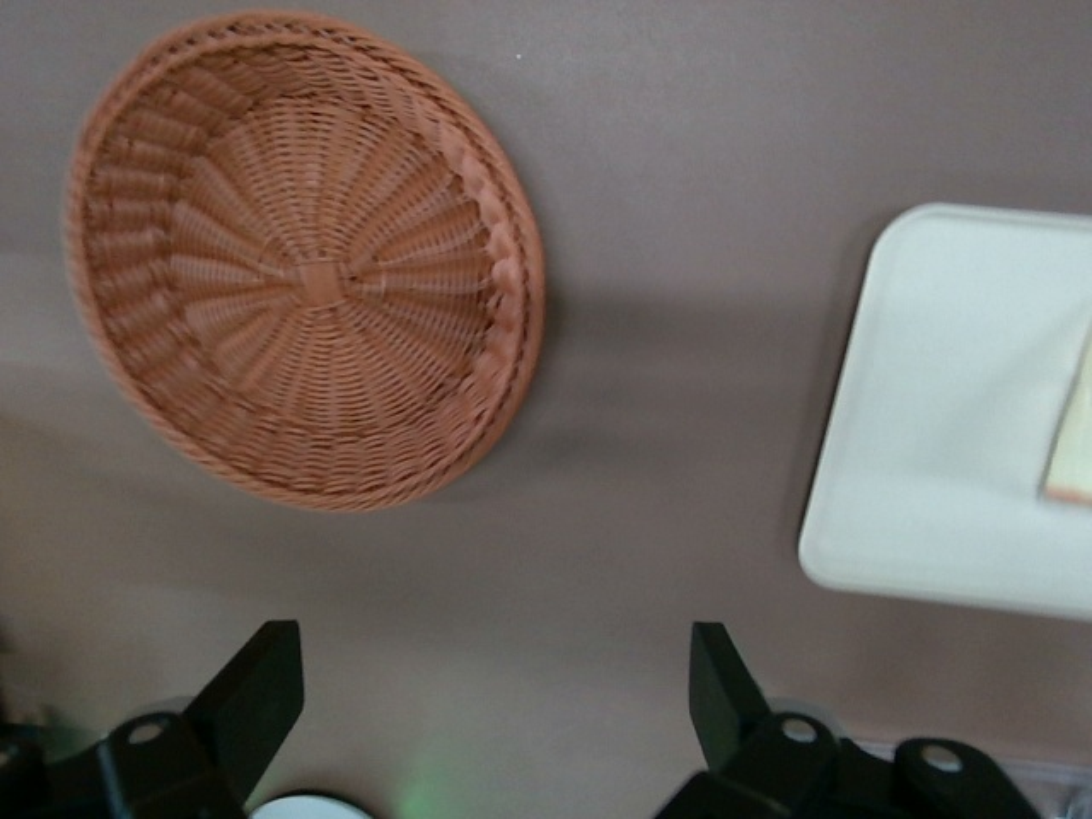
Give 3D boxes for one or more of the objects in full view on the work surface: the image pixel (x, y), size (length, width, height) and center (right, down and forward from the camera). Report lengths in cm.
1. brown wicker basket: [311, 265]; [28.2, 28.1, 5.5]; [-14.3, -8.0, 42.1] cm

